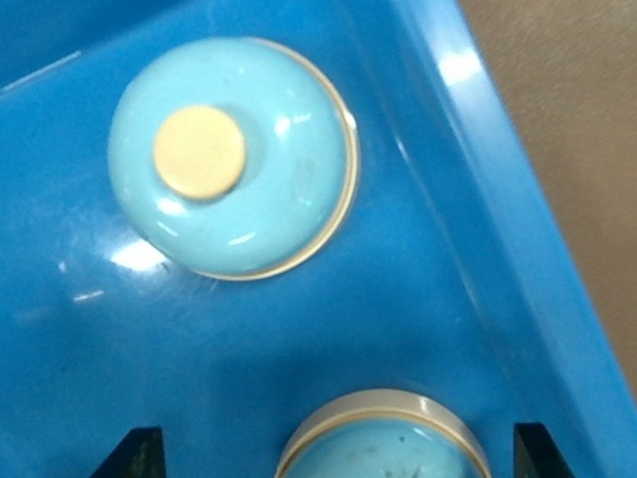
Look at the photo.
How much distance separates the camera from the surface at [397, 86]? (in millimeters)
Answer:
154 millimeters
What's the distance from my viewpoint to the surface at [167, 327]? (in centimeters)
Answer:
17.9 centimeters
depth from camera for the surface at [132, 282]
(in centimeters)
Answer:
17.9 centimeters
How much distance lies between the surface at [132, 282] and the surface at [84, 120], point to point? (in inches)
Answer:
1.9 inches
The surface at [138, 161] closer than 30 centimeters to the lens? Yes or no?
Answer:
yes
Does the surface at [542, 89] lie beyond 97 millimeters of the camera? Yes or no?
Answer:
yes
